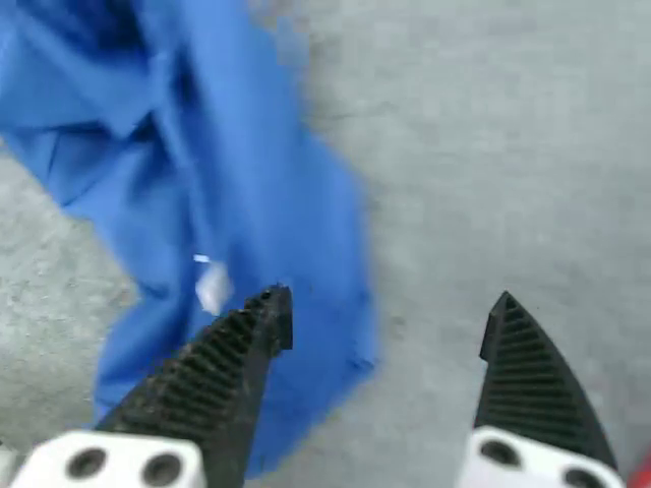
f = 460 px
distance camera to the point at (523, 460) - 7.4 centimeters
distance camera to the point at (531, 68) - 22.0 centimeters
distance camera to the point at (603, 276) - 23.5 centimeters
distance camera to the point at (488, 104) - 22.2 centimeters
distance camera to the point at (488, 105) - 22.2 centimeters
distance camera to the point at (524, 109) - 22.2 centimeters
